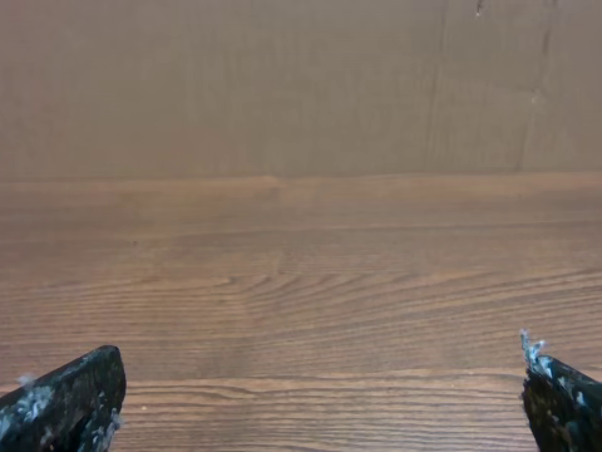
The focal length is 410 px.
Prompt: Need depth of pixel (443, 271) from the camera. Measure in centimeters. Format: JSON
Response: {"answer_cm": 39.7}

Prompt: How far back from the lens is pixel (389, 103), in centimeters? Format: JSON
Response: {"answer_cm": 56.9}

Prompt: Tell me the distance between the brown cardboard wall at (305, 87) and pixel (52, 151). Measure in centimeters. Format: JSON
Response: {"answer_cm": 39.1}

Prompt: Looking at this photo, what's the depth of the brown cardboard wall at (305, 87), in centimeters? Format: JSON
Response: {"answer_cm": 56.6}

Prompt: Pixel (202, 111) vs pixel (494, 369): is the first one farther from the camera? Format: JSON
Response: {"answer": true}

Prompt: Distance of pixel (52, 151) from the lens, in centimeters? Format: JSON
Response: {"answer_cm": 63.3}

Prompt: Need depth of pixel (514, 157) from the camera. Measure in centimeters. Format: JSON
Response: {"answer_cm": 59.7}

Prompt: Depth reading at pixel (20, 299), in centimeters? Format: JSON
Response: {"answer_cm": 39.9}

